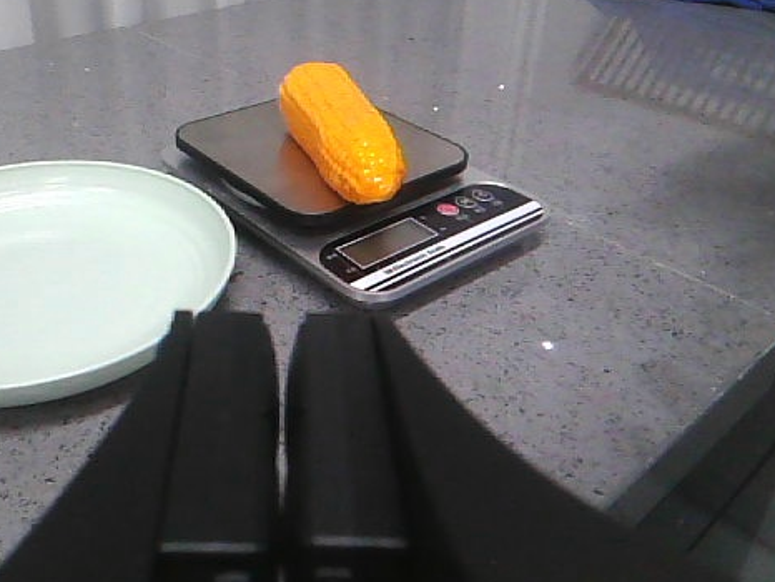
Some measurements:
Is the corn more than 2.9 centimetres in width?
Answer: Yep
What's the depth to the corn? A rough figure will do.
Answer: 42 centimetres
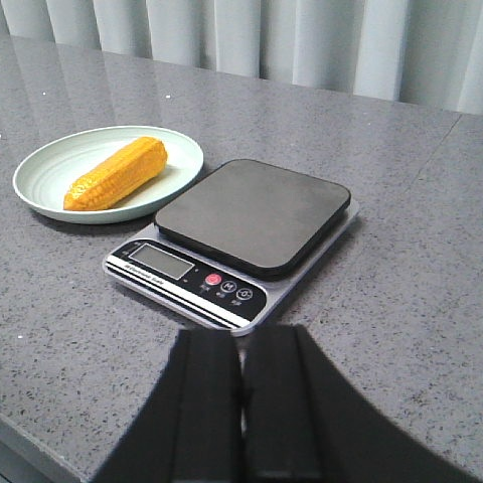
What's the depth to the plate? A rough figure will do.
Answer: 57 centimetres
